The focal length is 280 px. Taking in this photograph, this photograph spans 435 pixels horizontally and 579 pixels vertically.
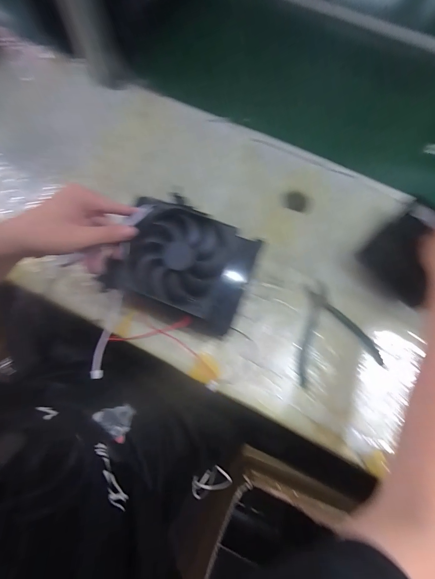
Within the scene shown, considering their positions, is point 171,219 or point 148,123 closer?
point 171,219

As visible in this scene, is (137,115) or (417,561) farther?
(137,115)

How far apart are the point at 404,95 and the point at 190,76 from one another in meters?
0.694

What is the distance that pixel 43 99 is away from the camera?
0.539 meters

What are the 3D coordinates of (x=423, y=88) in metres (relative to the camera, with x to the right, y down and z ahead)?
(0.515, -0.503, 0.705)

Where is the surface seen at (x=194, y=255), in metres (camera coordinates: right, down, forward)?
(-0.028, -0.042, 0.350)

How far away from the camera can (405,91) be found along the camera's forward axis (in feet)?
2.393

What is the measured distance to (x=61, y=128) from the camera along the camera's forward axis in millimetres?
513

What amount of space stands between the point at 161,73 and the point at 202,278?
0.976m

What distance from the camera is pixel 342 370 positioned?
38.7 cm

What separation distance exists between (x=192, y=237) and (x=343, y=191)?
283 millimetres

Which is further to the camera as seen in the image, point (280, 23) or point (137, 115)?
point (280, 23)

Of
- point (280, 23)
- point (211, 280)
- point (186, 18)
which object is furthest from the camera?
point (186, 18)

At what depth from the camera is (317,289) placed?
421 millimetres

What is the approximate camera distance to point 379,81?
74.5 cm

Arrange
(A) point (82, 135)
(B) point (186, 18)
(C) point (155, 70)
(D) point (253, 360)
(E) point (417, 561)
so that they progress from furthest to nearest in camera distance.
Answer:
(C) point (155, 70) → (B) point (186, 18) → (A) point (82, 135) → (D) point (253, 360) → (E) point (417, 561)

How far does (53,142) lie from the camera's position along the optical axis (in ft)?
1.680

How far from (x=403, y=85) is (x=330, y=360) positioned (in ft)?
2.546

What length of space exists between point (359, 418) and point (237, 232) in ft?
0.950

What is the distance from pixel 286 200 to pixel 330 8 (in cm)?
56.5

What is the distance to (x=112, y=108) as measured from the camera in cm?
51.4

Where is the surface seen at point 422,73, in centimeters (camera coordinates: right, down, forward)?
(50.1, -52.8, 69.1)

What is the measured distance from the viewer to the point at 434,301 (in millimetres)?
327
